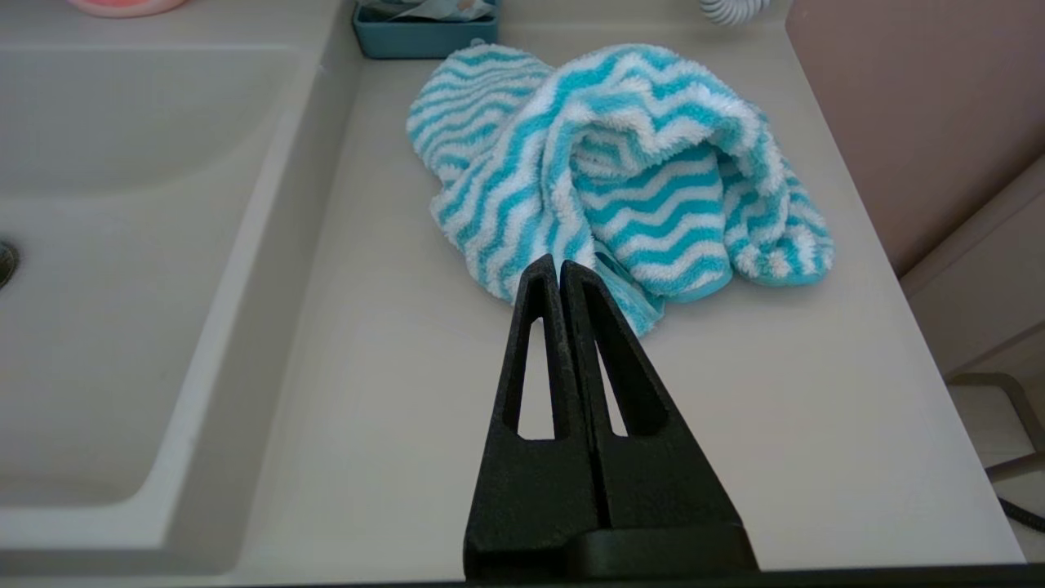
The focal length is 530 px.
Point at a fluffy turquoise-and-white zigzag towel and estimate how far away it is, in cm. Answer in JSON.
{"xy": [605, 172], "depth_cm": 28.2}
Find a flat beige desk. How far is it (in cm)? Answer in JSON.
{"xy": [393, 391], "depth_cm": 28.9}
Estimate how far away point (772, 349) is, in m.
0.30
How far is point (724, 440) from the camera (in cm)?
27.2
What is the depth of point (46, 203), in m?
0.44
